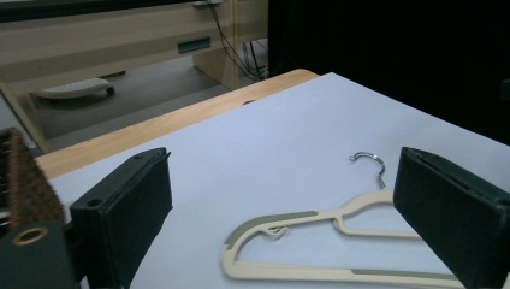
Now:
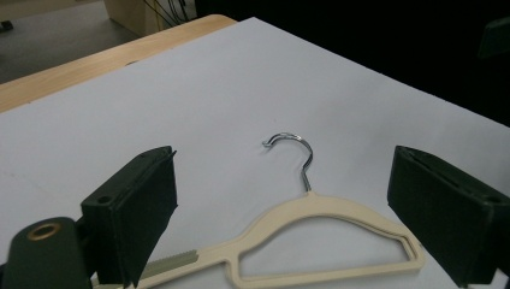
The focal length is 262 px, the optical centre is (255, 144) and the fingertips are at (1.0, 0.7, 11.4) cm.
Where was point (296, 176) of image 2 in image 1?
[374, 179]
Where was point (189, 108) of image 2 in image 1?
[294, 133]
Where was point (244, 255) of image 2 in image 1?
[345, 218]
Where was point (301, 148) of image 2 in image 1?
[375, 163]
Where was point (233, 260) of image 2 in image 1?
[339, 218]
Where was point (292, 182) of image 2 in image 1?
[371, 183]
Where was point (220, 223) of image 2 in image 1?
[327, 199]
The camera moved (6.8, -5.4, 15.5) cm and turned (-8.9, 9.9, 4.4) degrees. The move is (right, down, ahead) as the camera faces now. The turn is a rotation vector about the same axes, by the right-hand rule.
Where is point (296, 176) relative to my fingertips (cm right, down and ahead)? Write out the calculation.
Match in image 1: (374, 179)
Lens distortion: small
Corrected for the turn = (374, 179) rotated by (8.9, -9.9, -4.4) degrees = (323, 130)
Disparity in y = 130 − 176 = -46 px
Pixels from centre = 130 − 144 = -14 px
Depth = (focal length × move down − pixels from centre × move ahead) / disparity = (262 × (-5.4) − (-14) × 15.5) / (-46) = (-1414.8 − (-217)) / (-46) = -1197.8 / (-46) = 26.0 cm
Right of the camera = (x − centre x) × depth / focal length = (296 − 255) × 26.0 / 262 = 4.1 cm
Down from the camera = (y − centre y) × depth / focal length = (176 − 144) × 26.0 / 262 = 3.2 cm
Offset = (right, down, depth) − fingertips = (4.1, 3.2, 26.0) − (1.0, 0.7, 11.4) = (3.1, 2.5, 14.6) cm
Between the fingers? no
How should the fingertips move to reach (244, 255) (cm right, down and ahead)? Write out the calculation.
Match in image 1: (345, 218)
Lens distortion: small
Corrected for the turn = (345, 218) rotated by (8.9, -9.9, -4.4) degrees = (298, 168)
Disparity in y = 168 − 255 = -87 px
Pixels from centre = 168 − 144 = 24 px
Depth = (focal length × move down − pixels from centre × move ahead) / disparity = (262 × (-5.4) − 24 × 15.5) / (-87) = (-1414.8 − 372) / (-87) = -1786.8 / (-87) = 20.5 cm
Right of the camera = (x − centre x) × depth / focal length = (244 − 255) × 20.5 / 262 = -0.9 cm
Down from the camera = (y − centre y) × depth / focal length = (255 − 144) × 20.5 / 262 = 8.7 cm
Offset = (right, down, depth) − fingertips = (-0.9, 8.7, 20.5) − (1.0, 0.7, 11.4) = (-1.9, 8.0, 9.1) cm
Between the fingers? no
